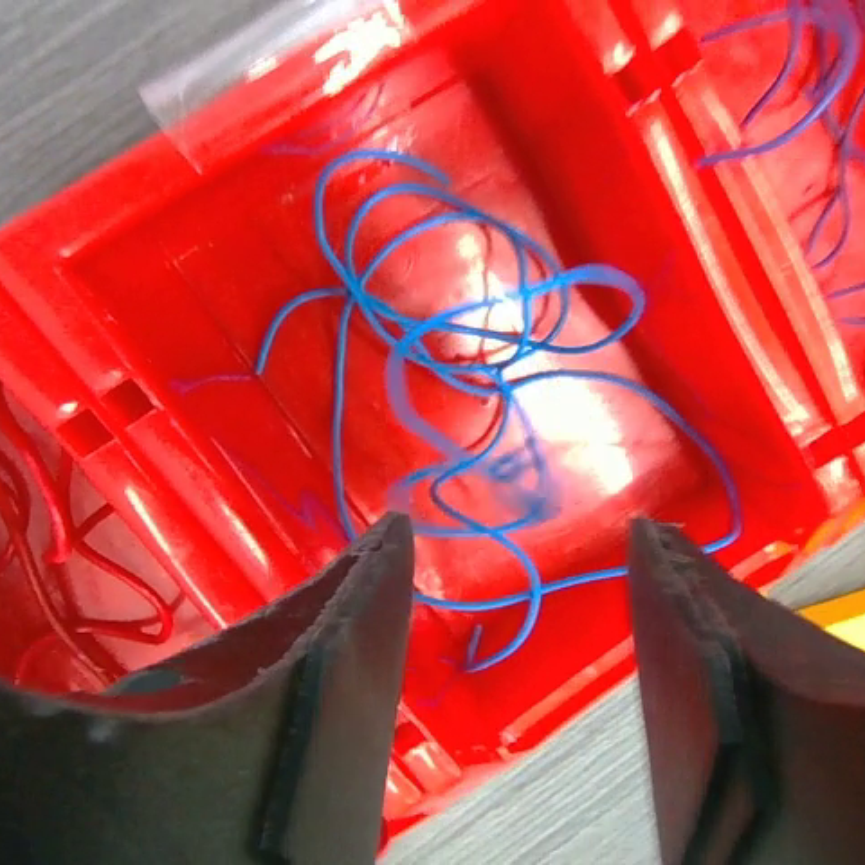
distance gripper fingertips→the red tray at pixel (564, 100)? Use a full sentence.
The red tray lies roughly 9.0 cm from the fingertips.
